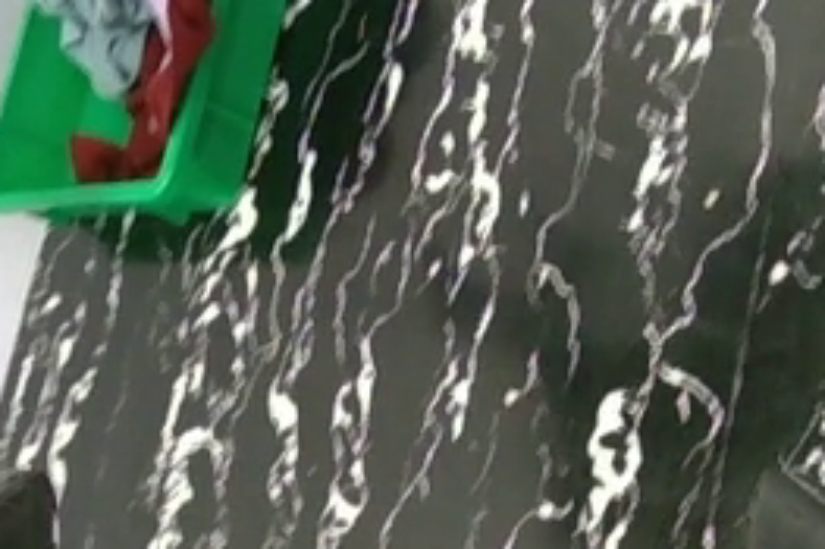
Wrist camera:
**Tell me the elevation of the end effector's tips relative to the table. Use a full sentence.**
The fingertips are 0.321 m off the table.

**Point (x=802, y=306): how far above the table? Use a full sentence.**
Relative to the table, the height of point (x=802, y=306) is 0.000 m.

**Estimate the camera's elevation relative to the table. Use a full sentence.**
The lens's height over the table is 0.428 m.

